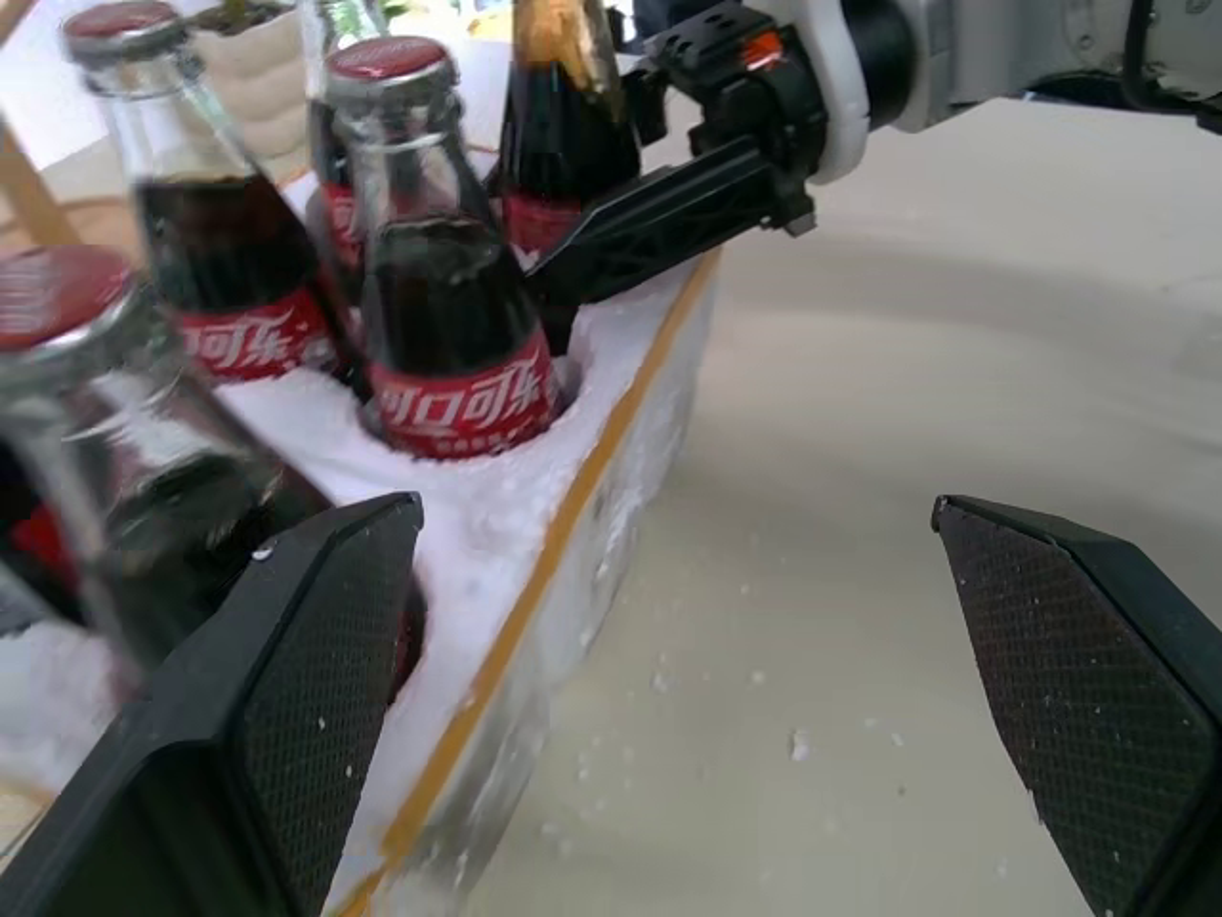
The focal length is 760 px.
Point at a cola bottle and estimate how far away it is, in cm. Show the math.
Position in the image: (461, 363)
Endpoints: (401, 38), (476, 454)
Size in the image = sqrt((476 - 401)^2 + (454 - 38)^2) = 423 px
Actual size ≈ 9.9 cm
Depth = focal length * actual size / size in the image = 760 * 9.9 / 423 = 17.8 cm
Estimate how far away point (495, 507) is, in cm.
18.4
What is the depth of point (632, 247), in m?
0.213
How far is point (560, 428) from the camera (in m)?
0.199
